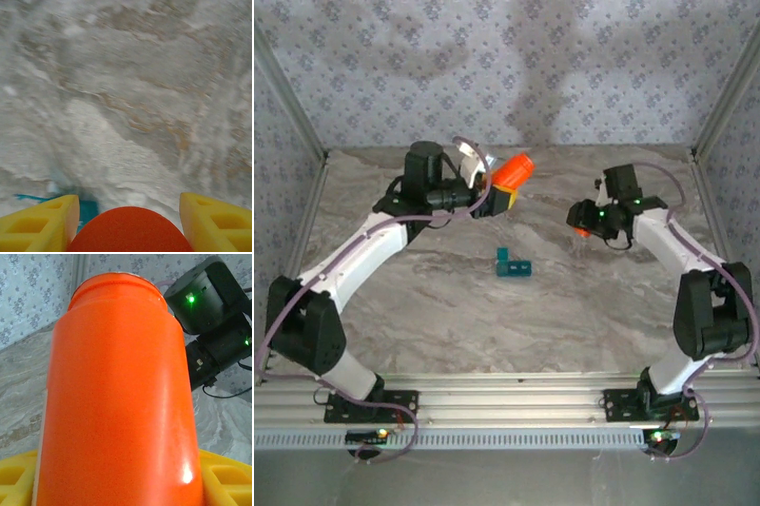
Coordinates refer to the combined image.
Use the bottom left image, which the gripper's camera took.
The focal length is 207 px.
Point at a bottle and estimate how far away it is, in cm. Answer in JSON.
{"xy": [118, 390], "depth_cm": 5.6}
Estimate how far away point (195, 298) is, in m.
0.218
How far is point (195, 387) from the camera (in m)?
0.271
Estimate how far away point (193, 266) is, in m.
0.561
